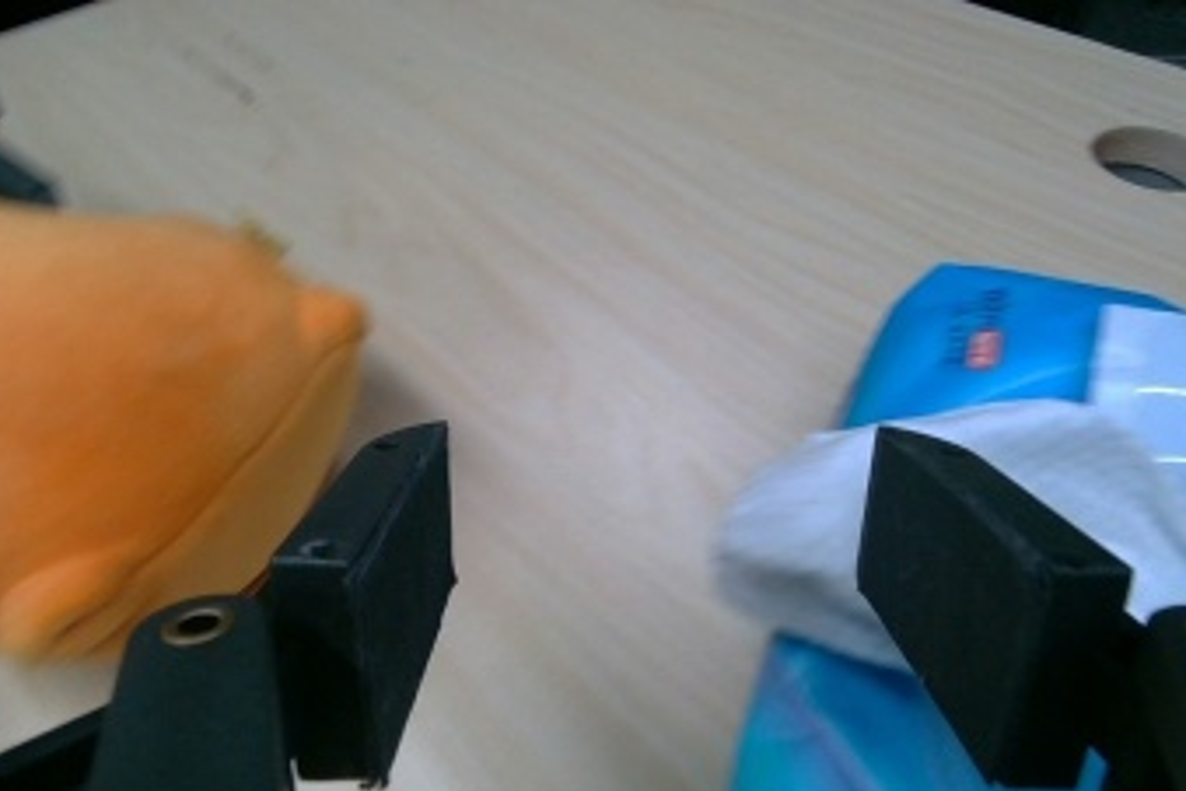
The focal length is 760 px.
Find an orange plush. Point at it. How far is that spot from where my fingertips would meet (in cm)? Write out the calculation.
Where the fingertips would meet: pixel (643, 464), depth ≈ 11.2 cm
Orange plush: pixel (103, 369), depth ≈ 15.1 cm
Ahead = object depth - fingertip depth = 15.1 - 11.2 = 3.9 cm
Right of the fingertips ≈ -10.5 cm
Down from the fingertips ≈ -1.7 cm
Total distance = √(ahead² + right² + down²) = √(3.9² + (-10.5)² + (-1.7)²) = 11.3 cm
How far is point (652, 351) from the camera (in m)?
0.269
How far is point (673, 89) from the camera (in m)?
0.383
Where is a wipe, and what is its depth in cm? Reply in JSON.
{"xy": [1051, 442], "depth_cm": 11.1}
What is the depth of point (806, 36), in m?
0.408
